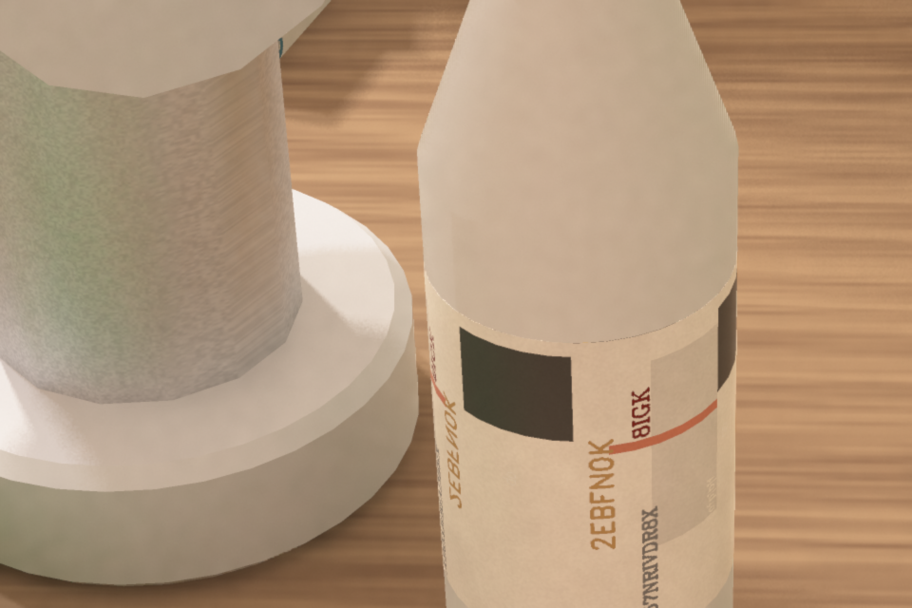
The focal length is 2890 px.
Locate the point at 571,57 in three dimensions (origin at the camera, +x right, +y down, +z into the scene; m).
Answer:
(0.020, -0.043, 0.507)

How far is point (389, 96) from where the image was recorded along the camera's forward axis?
82.2cm

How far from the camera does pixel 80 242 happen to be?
2.058 feet

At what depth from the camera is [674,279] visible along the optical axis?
1.730ft

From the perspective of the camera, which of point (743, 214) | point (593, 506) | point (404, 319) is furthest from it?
point (743, 214)

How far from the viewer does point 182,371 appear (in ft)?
2.133

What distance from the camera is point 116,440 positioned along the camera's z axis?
2.107 feet

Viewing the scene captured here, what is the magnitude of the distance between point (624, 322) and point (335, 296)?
166 millimetres

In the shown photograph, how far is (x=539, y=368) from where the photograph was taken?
0.534 meters

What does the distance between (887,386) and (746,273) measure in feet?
0.191

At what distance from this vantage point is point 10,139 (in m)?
0.618

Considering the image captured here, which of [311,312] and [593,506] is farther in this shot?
[311,312]

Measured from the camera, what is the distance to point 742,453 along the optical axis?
0.684 m

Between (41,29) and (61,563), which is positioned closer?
(41,29)

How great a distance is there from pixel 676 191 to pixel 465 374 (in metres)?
0.057

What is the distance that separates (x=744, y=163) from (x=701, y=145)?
26.5cm

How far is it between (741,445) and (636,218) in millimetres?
180

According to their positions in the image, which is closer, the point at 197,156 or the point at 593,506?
the point at 593,506

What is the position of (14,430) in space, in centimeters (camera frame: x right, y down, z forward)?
(-9.9, 2.8, 64.7)

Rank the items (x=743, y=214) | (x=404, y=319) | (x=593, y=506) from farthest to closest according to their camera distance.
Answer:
(x=743, y=214)
(x=404, y=319)
(x=593, y=506)

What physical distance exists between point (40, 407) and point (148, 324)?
3.4 cm

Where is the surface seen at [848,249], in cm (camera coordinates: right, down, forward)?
(10.2, -1.4, 75.0)

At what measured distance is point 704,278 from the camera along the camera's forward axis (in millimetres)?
533
